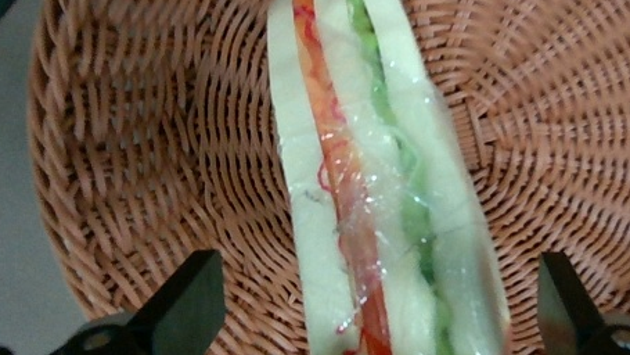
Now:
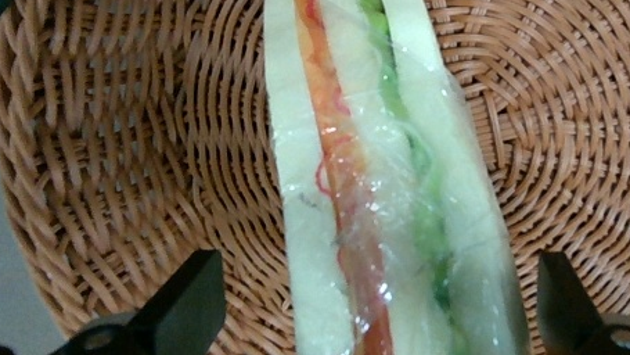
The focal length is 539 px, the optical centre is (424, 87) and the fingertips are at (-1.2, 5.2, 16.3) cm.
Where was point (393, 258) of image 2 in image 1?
[386, 242]
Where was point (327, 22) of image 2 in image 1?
[323, 42]
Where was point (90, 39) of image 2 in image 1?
[113, 61]
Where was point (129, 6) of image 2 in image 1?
[146, 31]
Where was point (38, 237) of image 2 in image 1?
[69, 240]
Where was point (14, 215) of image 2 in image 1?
[48, 220]
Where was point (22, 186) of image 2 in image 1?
[56, 195]
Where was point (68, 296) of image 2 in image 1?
[97, 292]
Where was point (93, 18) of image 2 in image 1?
[115, 43]
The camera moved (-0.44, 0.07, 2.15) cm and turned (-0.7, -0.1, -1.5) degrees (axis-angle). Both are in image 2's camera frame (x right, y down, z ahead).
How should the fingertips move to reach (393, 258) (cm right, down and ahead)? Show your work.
Match in image 1: (386, 242)
Lens distortion: small
Without the rotation = (386, 242) rotated by (0.7, 0.1, 1.5) degrees = (383, 234)
Shift in y = 234 − 258 = -24 px
Pixels from centre = 234 − 87 = 147 px
Depth = (focal length × move down − pixels from centre × move ahead) ÷ shift = (539 × 0.07 − 147 × 2.15) ÷ (-24) = (37.73 − 316.05) ÷ (-24) = -278.32 ÷ (-24) = 11.6 cm
Right of the camera = (x − centre x) × depth ÷ focal length = (393 − 424) × 11.6 ÷ 539 = -0.7 cm
Down from the camera = (y − centre y) × depth ÷ focal length = (258 − 87) × 11.6 ÷ 539 = 3.7 cm
Offset = (right, down, depth) − fingertips = (-0.7, 3.7, 11.6) − (-1.2, 5.2, 16.3) = (0.5, -1.5, -4.7) cm
Between the fingers? no
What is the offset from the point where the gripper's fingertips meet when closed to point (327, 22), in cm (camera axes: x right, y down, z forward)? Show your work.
Match in image 1: (323, 42)
Lens distortion: small, but there's too little parallax to triangulate reliably
Depth ≈ 15.5 cm
Right of the camera = (x − centre x) × depth ÷ focal length = (327 − 424) × 15.5 ÷ 539 = -2.8 cm
Down from the camera = (y − centre y) × depth ÷ focal length = (22 − 87) × 15.5 ÷ 539 = -1.9 cm
Offset = (right, down, depth) − fingertips = (-2.8, -1.9, 15.5) − (-1.2, 5.2, 16.3) = (-1.6, -7.1, -0.8) cm
Between the fingers? no
